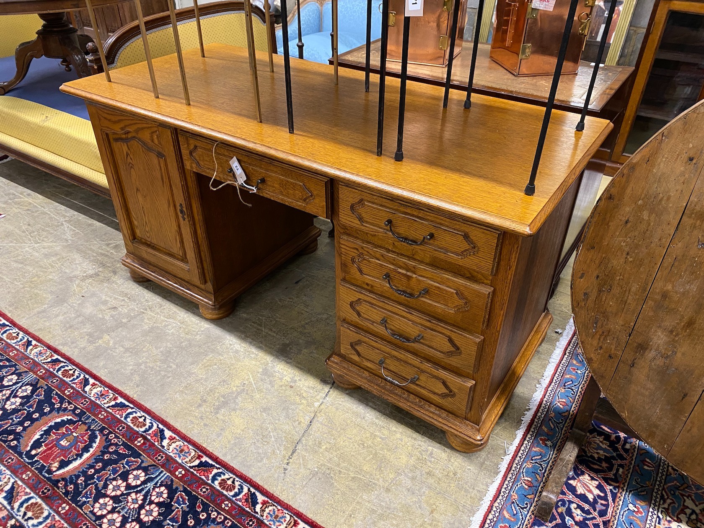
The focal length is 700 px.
1. Which is of larger size, the desk top seen at (x=348, y=132) or the bun foot seen at (x=465, y=443)?
The desk top.
2. Give an estimate of the distance between the desk top seen at (x=348, y=132) and the bun foot seen at (x=465, y=443).
Approx. 1.00 m.
3. What is the true 3D distance from the white string on tag seen at (x=224, y=182) to the desk plinth base seen at (x=437, y=415)?
Approx. 1.00 m.
4. please estimate depth for the bun foot seen at (x=465, y=443)
Approx. 2.14 m.
5. What is the depth value of the desk plinth base seen at (x=437, y=415)?
Approx. 2.14 m.
